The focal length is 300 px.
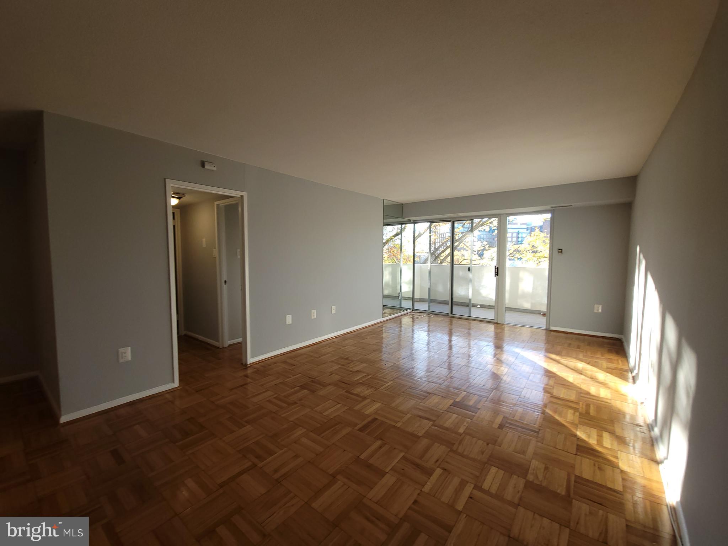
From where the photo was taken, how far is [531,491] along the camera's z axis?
162cm

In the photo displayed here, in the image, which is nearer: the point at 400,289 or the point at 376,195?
the point at 376,195

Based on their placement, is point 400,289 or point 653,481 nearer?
point 653,481

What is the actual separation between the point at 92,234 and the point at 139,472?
178cm

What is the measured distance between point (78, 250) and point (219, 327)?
2.05 meters

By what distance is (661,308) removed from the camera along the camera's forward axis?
2146 mm

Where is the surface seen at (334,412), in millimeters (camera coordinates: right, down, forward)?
(-241, 1132, 2422)

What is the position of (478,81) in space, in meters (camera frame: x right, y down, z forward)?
(0.67, -1.11, 1.74)

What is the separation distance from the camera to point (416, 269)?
655cm

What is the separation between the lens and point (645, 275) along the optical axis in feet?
9.52

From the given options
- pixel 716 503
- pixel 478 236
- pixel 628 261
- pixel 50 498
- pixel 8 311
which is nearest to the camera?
pixel 716 503

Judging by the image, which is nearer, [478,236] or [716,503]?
[716,503]

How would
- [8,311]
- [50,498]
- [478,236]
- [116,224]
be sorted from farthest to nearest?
[478,236]
[8,311]
[116,224]
[50,498]

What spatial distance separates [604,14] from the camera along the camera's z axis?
1.25 m

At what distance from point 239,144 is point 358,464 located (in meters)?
2.77

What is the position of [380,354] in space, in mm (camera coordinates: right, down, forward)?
(208, 1048, 3834)

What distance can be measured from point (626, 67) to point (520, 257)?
4.10 m

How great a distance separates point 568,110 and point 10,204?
5.00 meters

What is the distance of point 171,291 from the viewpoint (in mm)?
2801

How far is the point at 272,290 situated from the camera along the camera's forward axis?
3709 millimetres

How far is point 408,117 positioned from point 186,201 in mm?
3548

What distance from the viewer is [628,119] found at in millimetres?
2240

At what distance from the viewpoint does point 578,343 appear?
14.1ft
